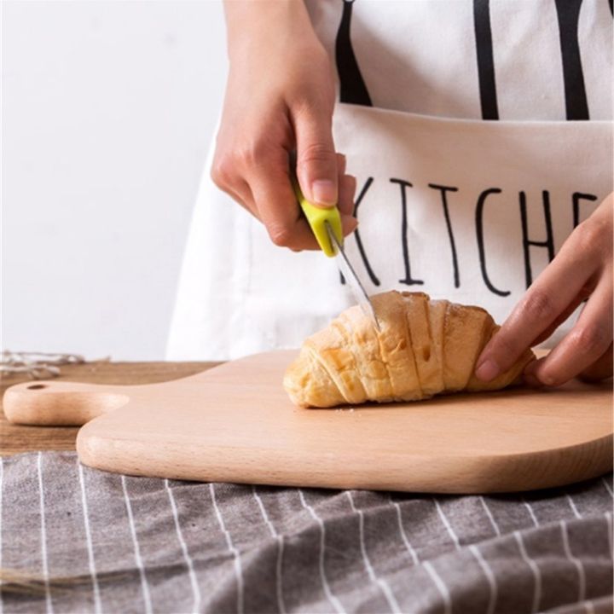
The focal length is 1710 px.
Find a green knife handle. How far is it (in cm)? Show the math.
Location: (321, 221)
Edge pixels: (293, 178), (335, 254)
Size in the image = sqrt((335 - 293)**2 + (254 - 178)**2) = 87 px
Physical size ~ 4.4 cm
Distance from the camera = focal length * physical size / size in the image = 1710 * 4.4 / 87 = 86.5 cm
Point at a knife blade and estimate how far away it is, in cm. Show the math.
Location: (351, 277)
Edge pixels: (324, 223), (379, 330)
Size in the image = sqrt((379 - 324)**2 + (330 - 223)**2) = 120 px
Physical size ~ 6.1 cm
Distance from the camera = focal length * physical size / size in the image = 1710 * 6.1 / 120 = 86.9 cm
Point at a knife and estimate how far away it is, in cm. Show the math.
Location: (335, 247)
Edge pixels: (294, 177), (379, 329)
Size in the image = sqrt((379 - 294)**2 + (329 - 177)**2) = 174 px
Physical size ~ 8.9 cm
Distance from the camera = focal length * physical size / size in the image = 1710 * 8.9 / 174 = 87.5 cm
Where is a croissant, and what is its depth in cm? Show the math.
Location: (396, 353)
Edge pixels: (286, 370), (529, 350)
Size in the image = sqrt((529 - 286)**2 + (370 - 350)**2) = 244 px
Physical size ~ 12.1 cm
Distance from the camera = focal length * physical size / size in the image = 1710 * 12.1 / 244 = 84.8 cm
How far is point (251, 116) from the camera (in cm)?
93.7
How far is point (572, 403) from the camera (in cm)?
84.0
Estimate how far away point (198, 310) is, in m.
1.112
